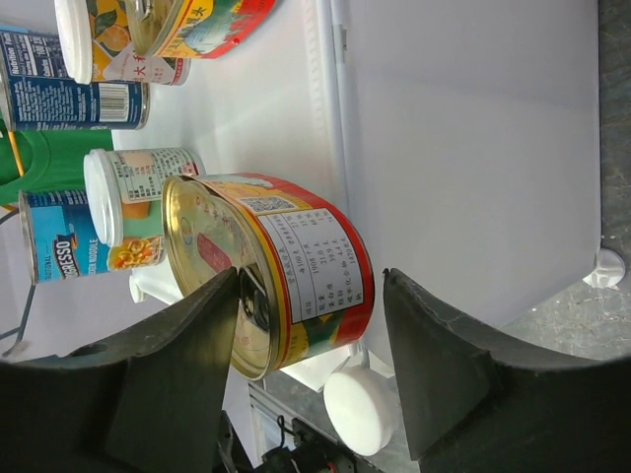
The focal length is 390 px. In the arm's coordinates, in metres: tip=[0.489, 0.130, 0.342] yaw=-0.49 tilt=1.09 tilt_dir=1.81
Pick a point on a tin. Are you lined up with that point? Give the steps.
Tin: pixel (299, 255)
Spot straight below the gripper: (433, 254)
Error right in the picture ≈ 0.014 m (measured in the arm's xy plane; from this camera angle, the point appears left of the landing spot)
Error up in the picture ≈ 0.014 m
Picture right, in the arm's axes = (cos(yaw), sin(yaw)) = (cos(-0.49), sin(-0.49)) = (0.882, -0.471)
Picture up, in the arm's axes = (-sin(yaw), cos(yaw)) = (0.471, 0.882)
Move = error right · picture right + error up · picture up = 0.014 · (0.882, -0.471) + 0.014 · (0.471, 0.882) = (0.019, 0.006) m
New position = tip + move = (0.489, 0.130) + (0.019, 0.006) = (0.508, 0.136) m
Length of the move = √(0.019² + 0.006²) = 0.01992 m
Lined up (within 0.02 m)? 0.01992 < 0.02, so yes
